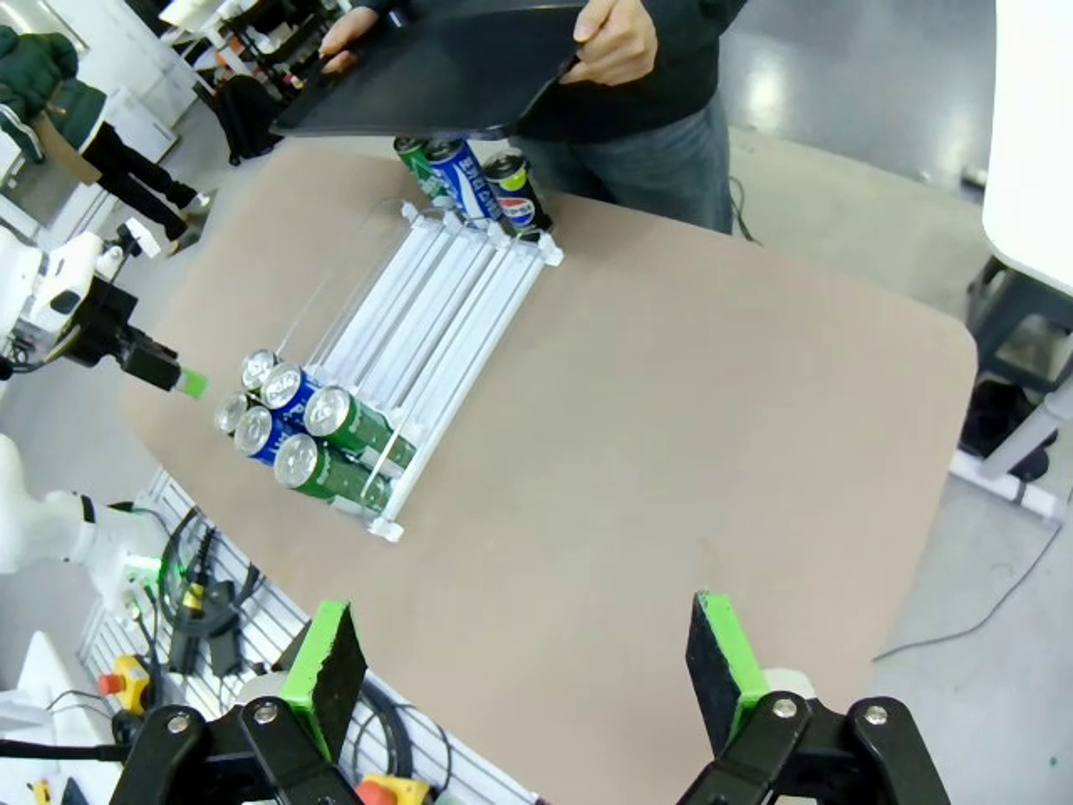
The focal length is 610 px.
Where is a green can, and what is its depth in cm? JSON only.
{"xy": [307, 468], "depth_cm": 52.7}
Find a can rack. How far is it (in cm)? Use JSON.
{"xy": [408, 344], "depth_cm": 71.6}
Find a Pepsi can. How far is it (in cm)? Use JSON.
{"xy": [520, 200], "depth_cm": 65.2}
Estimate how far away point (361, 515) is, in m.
0.610
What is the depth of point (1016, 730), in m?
0.940
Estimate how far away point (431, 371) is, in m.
0.691
